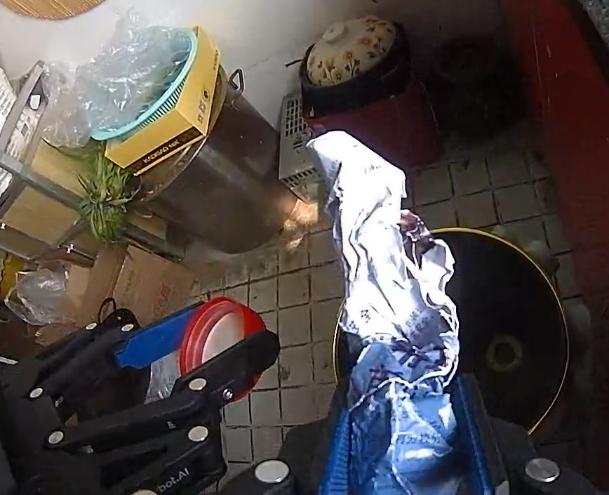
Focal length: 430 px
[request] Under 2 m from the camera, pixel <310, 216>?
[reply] yes
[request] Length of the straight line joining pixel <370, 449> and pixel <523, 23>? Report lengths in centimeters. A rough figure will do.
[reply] Just about 71 cm.
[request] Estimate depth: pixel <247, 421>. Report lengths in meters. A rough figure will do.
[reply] 1.06 m.
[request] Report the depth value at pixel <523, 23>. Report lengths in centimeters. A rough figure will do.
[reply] The camera is 56 cm from pixel <523, 23>.
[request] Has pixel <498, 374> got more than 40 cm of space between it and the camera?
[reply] yes
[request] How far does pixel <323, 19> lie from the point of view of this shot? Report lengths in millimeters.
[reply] It's roughly 961 mm from the lens.
